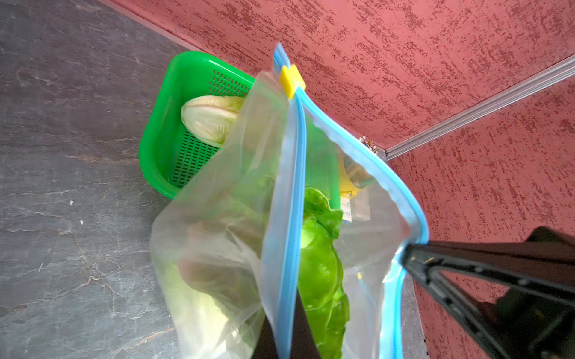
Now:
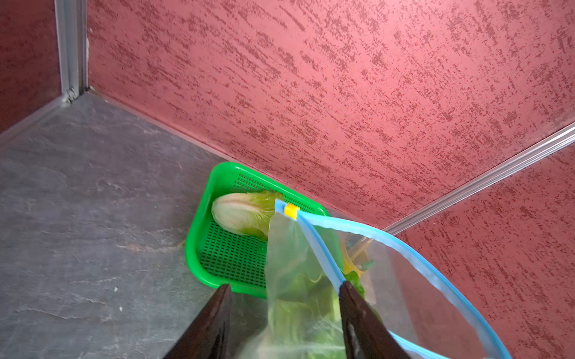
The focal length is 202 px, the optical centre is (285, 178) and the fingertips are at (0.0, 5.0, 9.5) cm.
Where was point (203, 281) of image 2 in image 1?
[163, 193]
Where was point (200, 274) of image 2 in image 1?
[159, 185]
